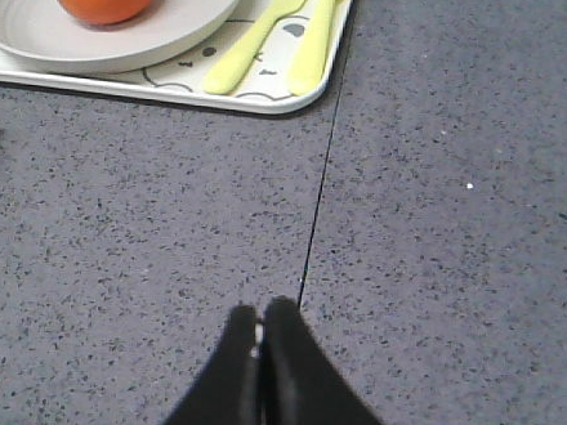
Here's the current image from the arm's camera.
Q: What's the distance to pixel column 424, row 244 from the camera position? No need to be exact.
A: About 32 centimetres
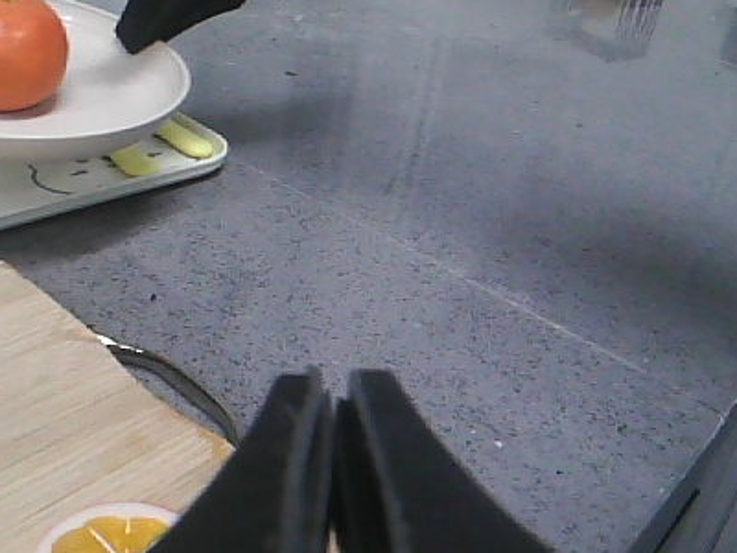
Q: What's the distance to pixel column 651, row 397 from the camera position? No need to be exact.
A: About 46 centimetres
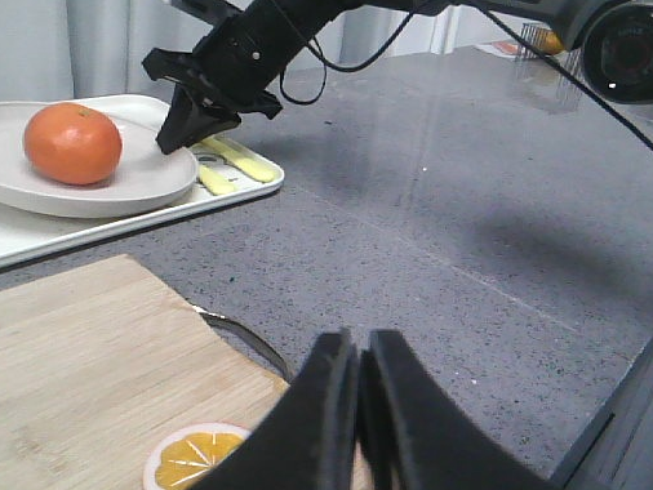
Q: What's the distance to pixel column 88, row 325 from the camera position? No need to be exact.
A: About 38 centimetres
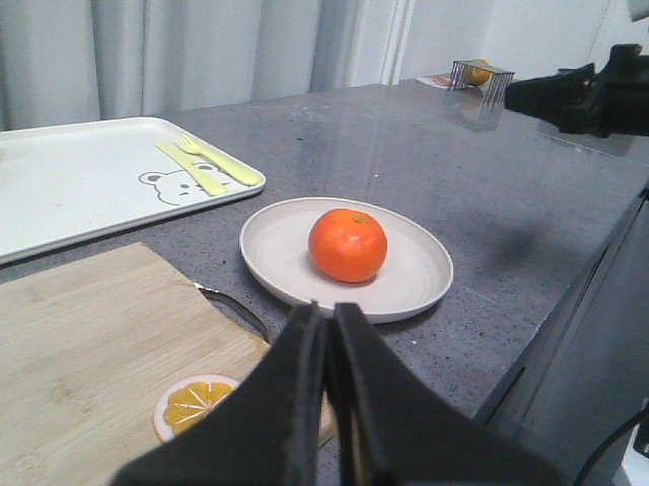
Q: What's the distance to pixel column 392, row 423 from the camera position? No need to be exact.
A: About 7 centimetres
